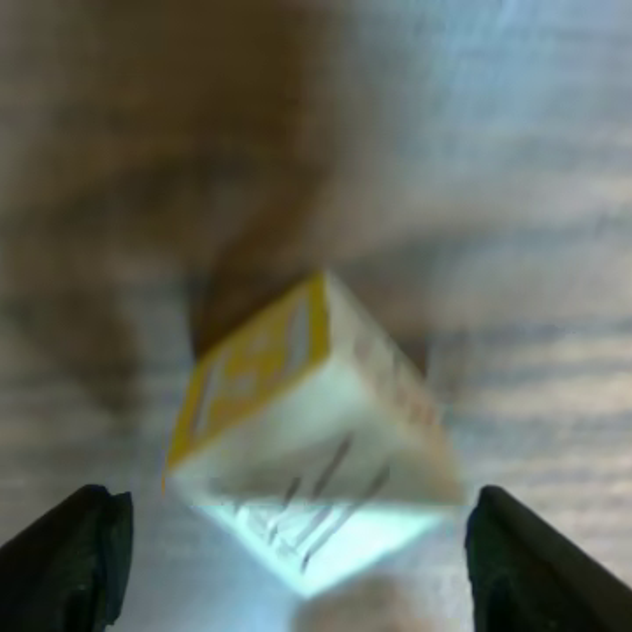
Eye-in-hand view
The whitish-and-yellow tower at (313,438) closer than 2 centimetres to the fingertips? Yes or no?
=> no
